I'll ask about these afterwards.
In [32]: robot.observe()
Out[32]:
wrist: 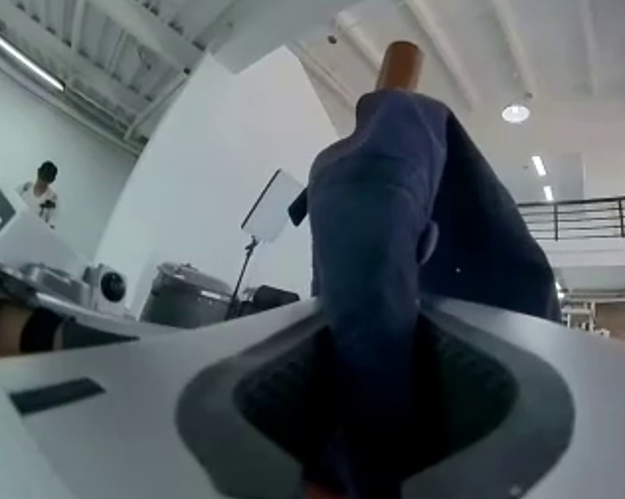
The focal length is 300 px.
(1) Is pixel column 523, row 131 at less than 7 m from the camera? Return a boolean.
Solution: true
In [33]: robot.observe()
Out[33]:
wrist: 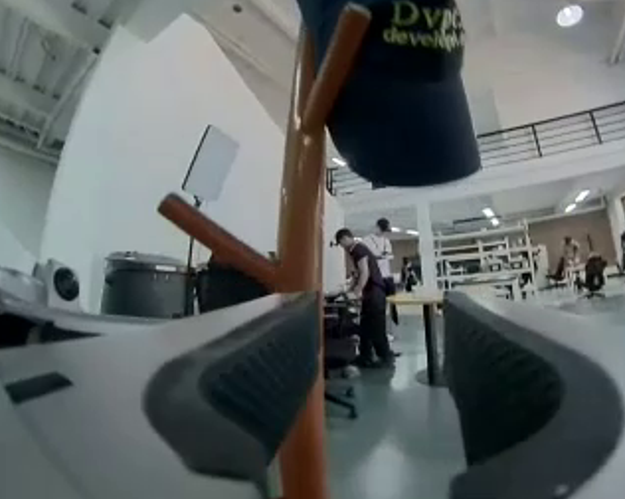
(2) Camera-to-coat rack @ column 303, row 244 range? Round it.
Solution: 0.2 m
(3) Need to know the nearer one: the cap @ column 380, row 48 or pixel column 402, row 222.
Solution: the cap @ column 380, row 48
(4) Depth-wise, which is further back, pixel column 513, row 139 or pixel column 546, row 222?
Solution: pixel column 546, row 222
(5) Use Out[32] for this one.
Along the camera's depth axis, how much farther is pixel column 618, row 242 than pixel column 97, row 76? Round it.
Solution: 0.4 m
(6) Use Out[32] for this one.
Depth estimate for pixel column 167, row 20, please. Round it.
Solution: 1.7 m
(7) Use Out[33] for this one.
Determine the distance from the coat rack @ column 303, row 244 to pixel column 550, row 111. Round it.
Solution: 5.8 m
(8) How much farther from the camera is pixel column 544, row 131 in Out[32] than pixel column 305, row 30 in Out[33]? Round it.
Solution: 3.7 m
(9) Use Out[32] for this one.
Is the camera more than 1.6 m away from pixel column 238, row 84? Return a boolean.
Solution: true
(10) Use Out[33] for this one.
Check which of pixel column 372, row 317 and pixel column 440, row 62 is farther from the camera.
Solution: pixel column 372, row 317
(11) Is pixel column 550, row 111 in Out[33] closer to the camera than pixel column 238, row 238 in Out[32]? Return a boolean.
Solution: false
